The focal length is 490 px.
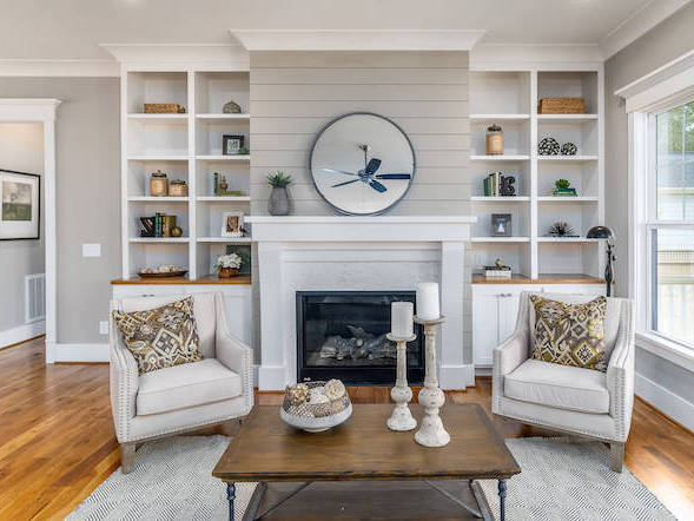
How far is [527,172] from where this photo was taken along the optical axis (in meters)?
4.36

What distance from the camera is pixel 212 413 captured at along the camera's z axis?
9.18ft

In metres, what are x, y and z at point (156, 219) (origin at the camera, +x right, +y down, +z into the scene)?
(-1.74, -0.37, 4.50)

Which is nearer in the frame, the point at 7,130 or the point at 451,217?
the point at 451,217

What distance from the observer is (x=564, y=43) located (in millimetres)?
4071

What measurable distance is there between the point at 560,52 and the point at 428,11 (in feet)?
4.65

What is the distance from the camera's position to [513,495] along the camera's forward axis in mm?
2329

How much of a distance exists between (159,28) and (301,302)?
2.39 meters

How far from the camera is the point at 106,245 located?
471 cm

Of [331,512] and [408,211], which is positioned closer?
[331,512]

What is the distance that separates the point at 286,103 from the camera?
4016 mm

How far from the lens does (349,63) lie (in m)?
3.99

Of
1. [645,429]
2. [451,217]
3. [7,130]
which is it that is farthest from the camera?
[7,130]

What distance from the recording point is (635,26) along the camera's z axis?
3580 mm

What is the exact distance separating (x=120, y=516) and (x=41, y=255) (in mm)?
4758

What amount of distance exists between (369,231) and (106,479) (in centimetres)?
237

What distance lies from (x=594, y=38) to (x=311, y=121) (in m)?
2.39

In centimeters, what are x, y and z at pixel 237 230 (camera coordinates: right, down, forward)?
(-100, -27, 450)

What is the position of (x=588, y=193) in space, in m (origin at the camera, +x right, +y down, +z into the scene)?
(2.18, -0.60, 4.42)

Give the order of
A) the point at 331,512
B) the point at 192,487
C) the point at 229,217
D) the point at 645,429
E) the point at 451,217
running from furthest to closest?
the point at 229,217 > the point at 451,217 > the point at 645,429 > the point at 192,487 > the point at 331,512

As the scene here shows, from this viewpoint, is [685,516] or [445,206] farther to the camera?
[445,206]

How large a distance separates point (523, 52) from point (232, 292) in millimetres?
3202

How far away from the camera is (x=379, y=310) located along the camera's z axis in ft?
13.3
